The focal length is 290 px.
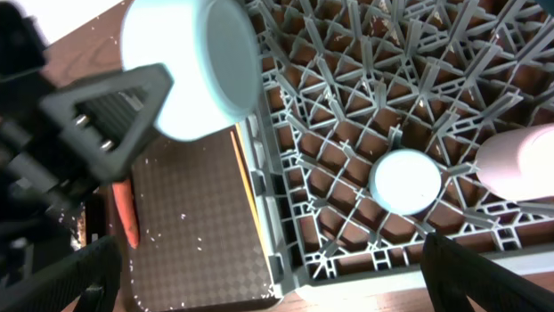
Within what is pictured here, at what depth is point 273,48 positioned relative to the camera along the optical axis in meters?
0.418

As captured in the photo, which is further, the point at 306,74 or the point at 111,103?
the point at 306,74

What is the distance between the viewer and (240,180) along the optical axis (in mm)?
441

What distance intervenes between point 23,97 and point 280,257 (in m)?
0.269

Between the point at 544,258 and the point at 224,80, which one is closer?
the point at 224,80

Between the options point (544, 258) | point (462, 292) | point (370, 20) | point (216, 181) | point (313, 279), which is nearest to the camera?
point (462, 292)

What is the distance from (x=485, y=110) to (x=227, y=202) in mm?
354

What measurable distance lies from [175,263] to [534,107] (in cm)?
52.1

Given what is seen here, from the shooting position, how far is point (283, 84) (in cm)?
37.2

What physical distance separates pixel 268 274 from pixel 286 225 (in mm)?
88

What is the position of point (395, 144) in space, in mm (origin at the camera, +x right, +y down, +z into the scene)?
(143, -14, 352)

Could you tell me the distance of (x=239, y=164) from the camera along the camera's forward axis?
17.48 inches

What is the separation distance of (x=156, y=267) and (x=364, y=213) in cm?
34.5

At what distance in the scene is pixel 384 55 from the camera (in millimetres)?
384

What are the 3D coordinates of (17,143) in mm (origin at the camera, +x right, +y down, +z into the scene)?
(-152, -7, 166)

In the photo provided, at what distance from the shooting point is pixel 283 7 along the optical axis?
43.6cm

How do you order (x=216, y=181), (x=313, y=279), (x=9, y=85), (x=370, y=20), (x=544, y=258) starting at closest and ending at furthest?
(x=9, y=85)
(x=544, y=258)
(x=313, y=279)
(x=370, y=20)
(x=216, y=181)

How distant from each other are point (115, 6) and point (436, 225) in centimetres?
70.4

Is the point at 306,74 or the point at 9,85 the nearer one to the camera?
the point at 9,85

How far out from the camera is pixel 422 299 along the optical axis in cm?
34.6

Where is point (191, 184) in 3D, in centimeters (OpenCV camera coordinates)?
(-13.9, 4.7, 47.0)

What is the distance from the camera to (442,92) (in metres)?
0.351

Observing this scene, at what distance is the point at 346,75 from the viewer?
39.2 centimetres
